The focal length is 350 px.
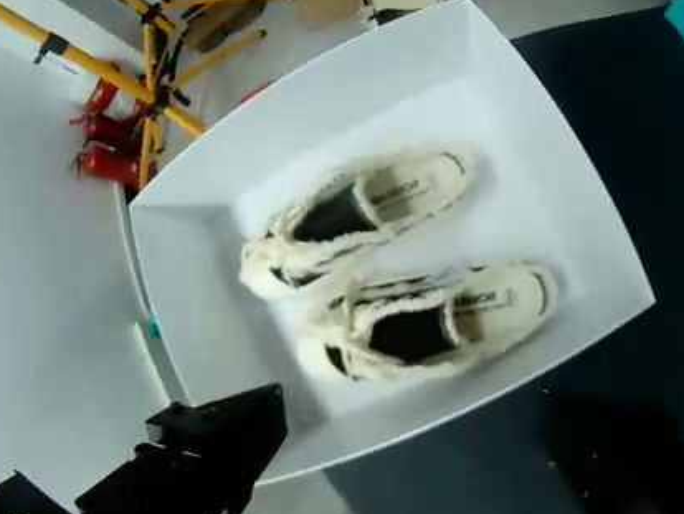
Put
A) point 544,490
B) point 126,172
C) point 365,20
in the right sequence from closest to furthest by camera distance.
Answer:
point 544,490 → point 365,20 → point 126,172

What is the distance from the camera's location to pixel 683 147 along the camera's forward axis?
0.862 ft

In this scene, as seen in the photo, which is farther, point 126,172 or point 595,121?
point 126,172

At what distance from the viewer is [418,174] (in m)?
0.35

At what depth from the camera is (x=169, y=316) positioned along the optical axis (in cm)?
30.4

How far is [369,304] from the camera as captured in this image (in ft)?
0.99

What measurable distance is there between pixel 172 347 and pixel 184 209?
0.17 metres

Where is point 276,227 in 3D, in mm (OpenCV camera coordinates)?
(-66, -29, 345)

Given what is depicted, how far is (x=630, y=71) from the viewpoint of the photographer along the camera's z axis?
289 mm

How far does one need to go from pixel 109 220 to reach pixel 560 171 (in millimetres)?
1703

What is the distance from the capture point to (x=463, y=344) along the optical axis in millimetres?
287

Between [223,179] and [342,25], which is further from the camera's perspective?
[342,25]

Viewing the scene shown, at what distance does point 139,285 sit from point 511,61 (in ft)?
4.99

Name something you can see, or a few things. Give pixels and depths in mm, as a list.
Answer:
- white box [574,217]: 257 mm

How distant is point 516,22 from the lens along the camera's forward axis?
1.06 metres

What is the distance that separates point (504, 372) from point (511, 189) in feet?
0.65

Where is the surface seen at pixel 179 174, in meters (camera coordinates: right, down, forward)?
(-0.167, -0.082, 0.319)

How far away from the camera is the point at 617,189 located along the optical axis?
0.30m
